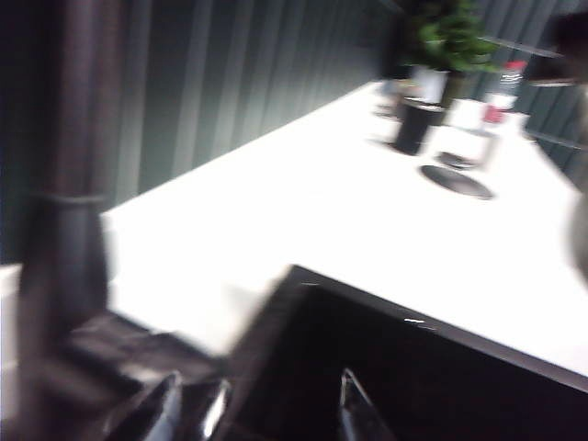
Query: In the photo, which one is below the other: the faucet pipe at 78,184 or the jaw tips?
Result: the jaw tips
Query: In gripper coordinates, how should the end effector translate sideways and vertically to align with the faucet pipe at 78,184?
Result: 6.8 centimeters to the left, 2.0 centimeters up
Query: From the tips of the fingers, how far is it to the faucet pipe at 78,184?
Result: 9.8 centimeters
